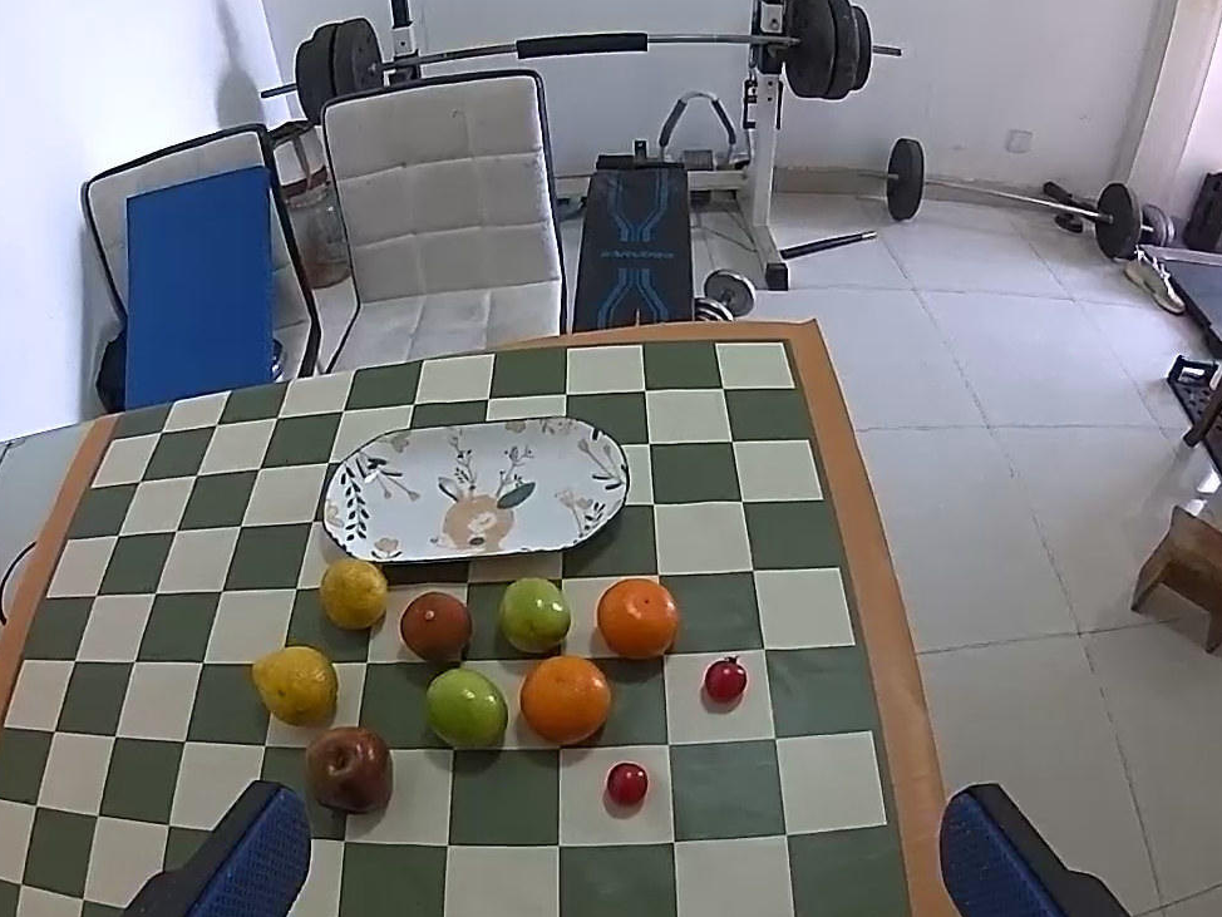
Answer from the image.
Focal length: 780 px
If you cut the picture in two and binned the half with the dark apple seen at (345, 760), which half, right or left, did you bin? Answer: Left
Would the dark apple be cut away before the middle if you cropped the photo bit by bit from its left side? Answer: Yes
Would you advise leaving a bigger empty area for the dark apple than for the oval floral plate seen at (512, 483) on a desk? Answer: No
